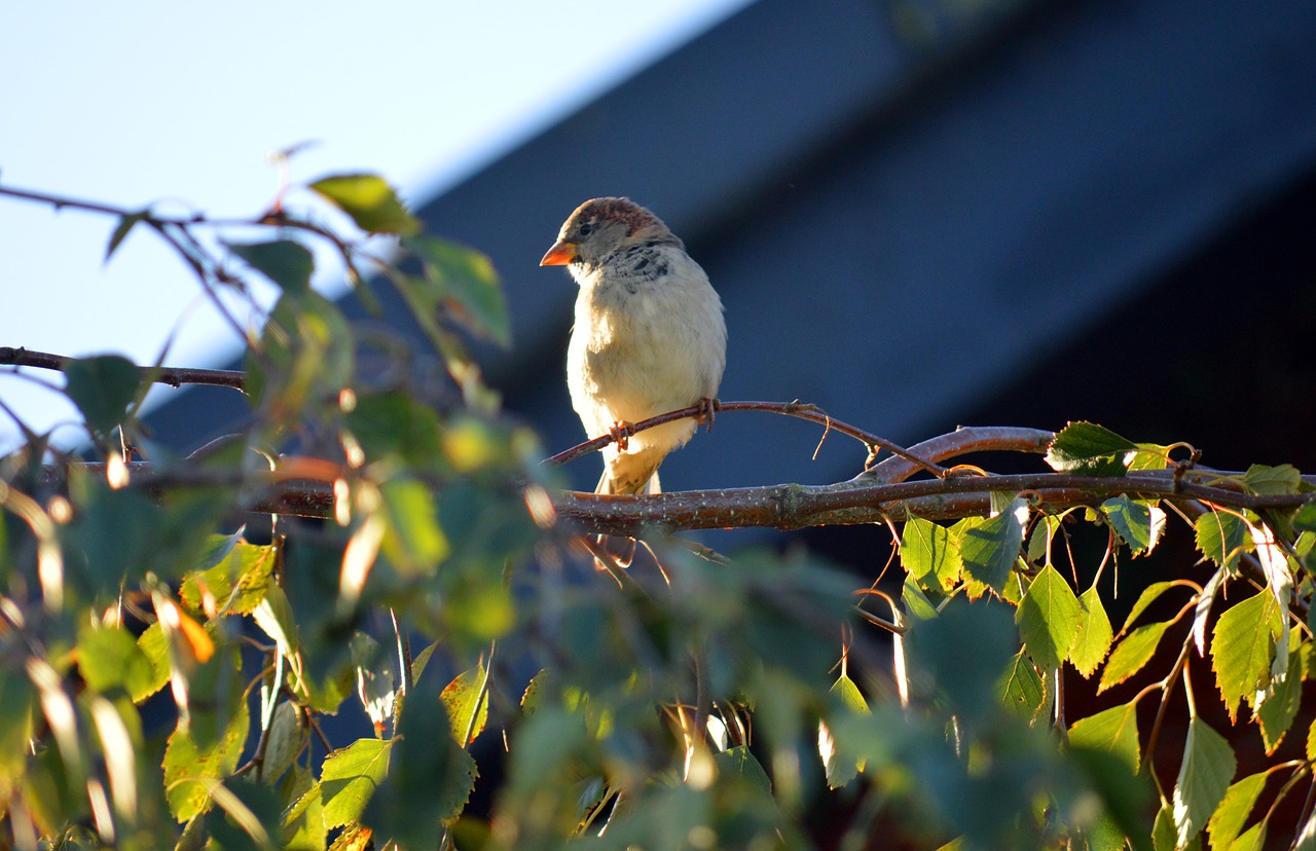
Q1. How long is the green leaf near (x=1282, y=701), as best you can tell?
[a] 4.0 centimeters [b] 2.4 centimeters
A1. a

Q2. Let me know the length of the sunlit leaf near (x=1245, y=648).
[a] 11.8 centimeters [b] 6.9 centimeters [c] 20.3 centimeters [d] 4.0 centimeters
A2. d

Q3. What's the 3D distance the green leaf near (x=1282, y=701) to the curved branch near (x=769, y=408)?
[a] 19.0 centimeters [b] 35.3 centimeters
A3. a

Q4. What is the distance between the camera and the sunlit leaf near (x=1245, y=648)?
[a] 60.6 centimeters [b] 28.3 centimeters [c] 13.2 centimeters
A4. a

